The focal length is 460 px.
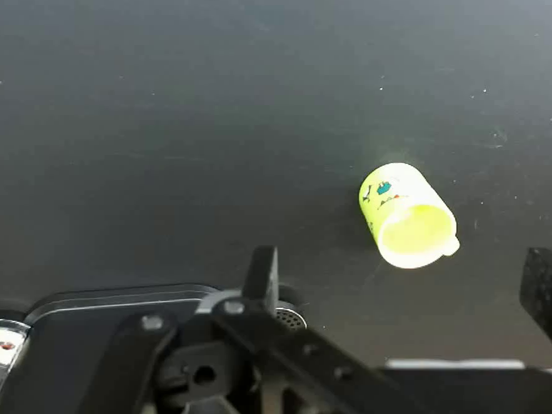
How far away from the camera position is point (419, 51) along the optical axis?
0.474 meters

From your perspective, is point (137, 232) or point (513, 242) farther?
point (513, 242)

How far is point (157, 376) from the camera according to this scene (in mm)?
96

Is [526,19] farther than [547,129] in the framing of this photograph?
No

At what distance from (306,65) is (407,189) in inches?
6.60

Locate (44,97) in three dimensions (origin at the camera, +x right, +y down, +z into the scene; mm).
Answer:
(-225, -107, 473)

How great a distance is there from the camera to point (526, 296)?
153 mm

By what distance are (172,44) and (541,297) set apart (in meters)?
0.408

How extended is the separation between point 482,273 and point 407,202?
0.270 m

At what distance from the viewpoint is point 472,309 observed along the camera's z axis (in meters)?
0.684

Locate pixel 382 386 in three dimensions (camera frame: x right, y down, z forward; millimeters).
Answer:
(19, 31, 78)

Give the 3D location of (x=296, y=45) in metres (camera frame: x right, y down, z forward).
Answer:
(0.021, -0.162, 0.463)

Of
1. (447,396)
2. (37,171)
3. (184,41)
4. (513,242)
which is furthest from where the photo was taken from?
(513,242)

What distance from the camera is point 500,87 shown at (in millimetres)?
501

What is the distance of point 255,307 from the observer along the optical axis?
0.118 metres

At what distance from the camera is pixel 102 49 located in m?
0.453

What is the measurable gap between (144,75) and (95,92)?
52 millimetres

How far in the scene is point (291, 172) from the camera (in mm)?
536

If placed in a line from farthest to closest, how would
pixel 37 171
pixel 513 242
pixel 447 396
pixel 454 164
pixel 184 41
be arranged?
1. pixel 513 242
2. pixel 454 164
3. pixel 37 171
4. pixel 184 41
5. pixel 447 396

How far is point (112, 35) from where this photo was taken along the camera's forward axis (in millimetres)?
448

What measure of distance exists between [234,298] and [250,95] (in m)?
0.392

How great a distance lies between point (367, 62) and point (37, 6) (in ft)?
1.021

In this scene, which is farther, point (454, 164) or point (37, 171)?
point (454, 164)
